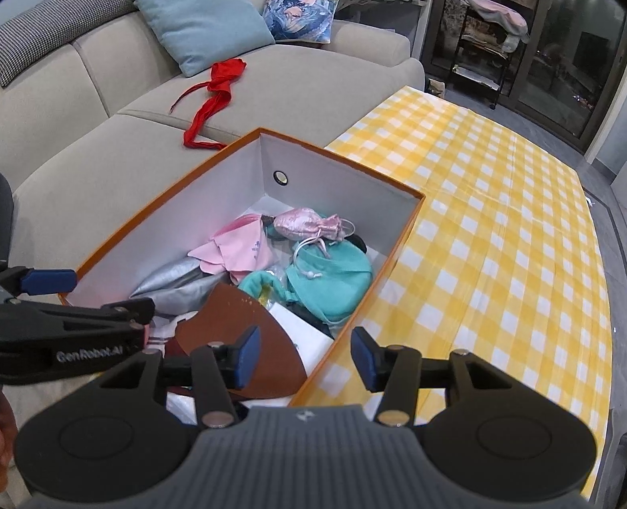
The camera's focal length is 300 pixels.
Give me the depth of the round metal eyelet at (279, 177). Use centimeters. 38.5 centimeters.
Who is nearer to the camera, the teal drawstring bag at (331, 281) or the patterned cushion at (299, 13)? The teal drawstring bag.
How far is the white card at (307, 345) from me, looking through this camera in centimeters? 26.2 centimeters.
